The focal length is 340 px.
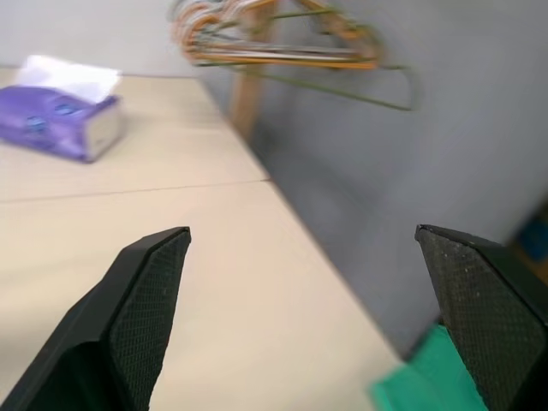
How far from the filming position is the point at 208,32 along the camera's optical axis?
1.507 feet

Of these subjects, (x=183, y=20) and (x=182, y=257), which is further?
(x=183, y=20)

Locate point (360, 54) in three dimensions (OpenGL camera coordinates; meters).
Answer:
(0.138, 0.236, -0.518)

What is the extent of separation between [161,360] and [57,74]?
1.550ft

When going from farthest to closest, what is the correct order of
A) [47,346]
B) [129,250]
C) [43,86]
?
[43,86] → [129,250] → [47,346]

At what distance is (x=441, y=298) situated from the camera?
0.301 ft

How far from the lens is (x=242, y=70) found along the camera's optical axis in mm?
546

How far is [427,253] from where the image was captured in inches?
3.91

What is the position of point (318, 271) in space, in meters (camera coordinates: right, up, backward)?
(0.052, -0.068, -0.361)

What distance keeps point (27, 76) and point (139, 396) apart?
1.613 feet

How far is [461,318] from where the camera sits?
0.268 feet

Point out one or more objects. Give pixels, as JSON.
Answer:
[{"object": "wire hanger", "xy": [365, 93]}]

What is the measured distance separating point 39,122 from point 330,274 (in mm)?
378

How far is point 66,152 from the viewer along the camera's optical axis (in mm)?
406

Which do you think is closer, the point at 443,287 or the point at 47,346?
the point at 47,346

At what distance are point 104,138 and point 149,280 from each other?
17.12 inches

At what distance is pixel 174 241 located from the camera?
0.304 ft

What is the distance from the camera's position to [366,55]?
1.702 ft
